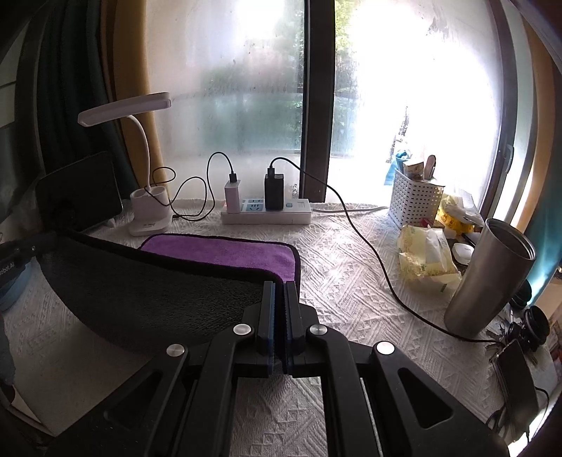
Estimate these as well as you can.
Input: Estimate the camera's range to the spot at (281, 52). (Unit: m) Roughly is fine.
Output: Approximately 0.43m
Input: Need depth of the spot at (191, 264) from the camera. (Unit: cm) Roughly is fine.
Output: Approximately 16cm
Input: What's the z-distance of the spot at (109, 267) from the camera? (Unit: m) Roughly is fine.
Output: Approximately 0.17m
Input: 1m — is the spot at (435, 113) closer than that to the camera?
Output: Yep
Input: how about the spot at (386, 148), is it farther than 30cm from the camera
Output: Yep
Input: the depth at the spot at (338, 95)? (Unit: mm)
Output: Approximately 475mm
